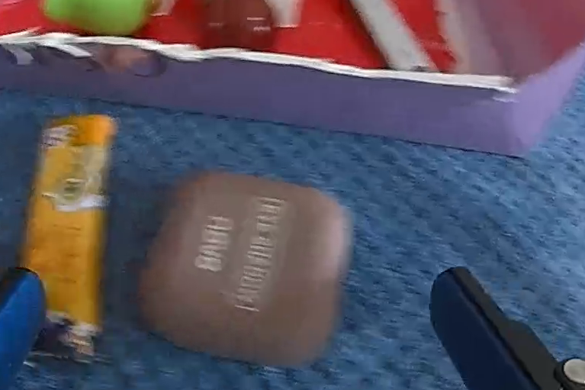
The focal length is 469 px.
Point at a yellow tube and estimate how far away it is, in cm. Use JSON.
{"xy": [72, 230], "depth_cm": 12.1}
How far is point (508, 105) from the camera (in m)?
0.118
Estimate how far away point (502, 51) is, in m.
0.169
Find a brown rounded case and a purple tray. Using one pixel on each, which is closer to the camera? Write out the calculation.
Brown rounded case: at (245, 268), depth ≈ 10.6 cm
Purple tray: at (311, 92), depth ≈ 13.1 cm
Depths: 10.6 < 13.1
Answer: brown rounded case
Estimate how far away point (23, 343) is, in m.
0.089
